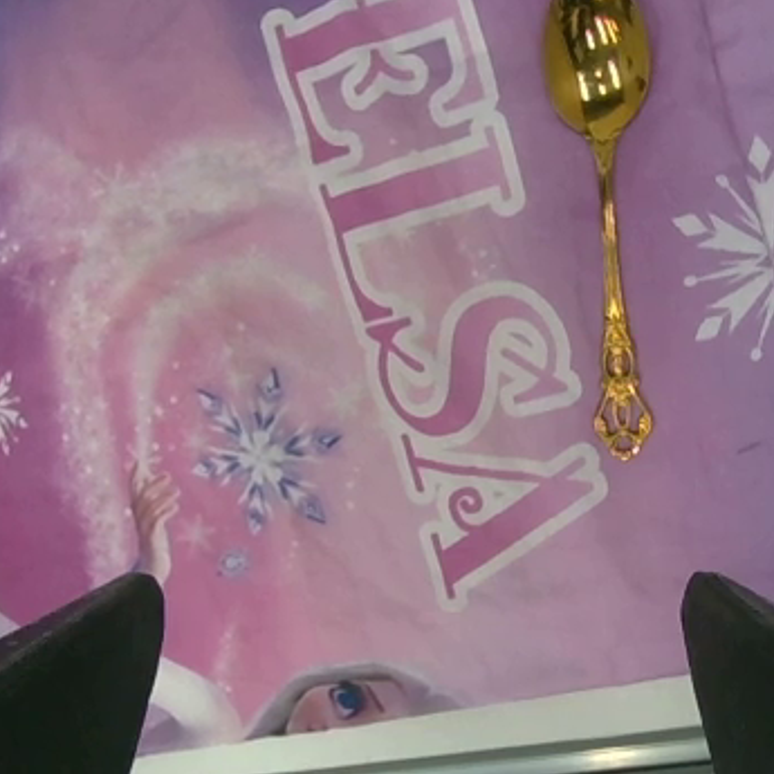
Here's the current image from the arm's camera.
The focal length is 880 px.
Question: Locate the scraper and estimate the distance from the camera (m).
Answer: I can't tell, because I don't see any scraper.

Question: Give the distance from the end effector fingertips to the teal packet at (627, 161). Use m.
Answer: The camera can't see the teal packet from here.

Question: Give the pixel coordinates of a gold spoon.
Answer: (604, 191)

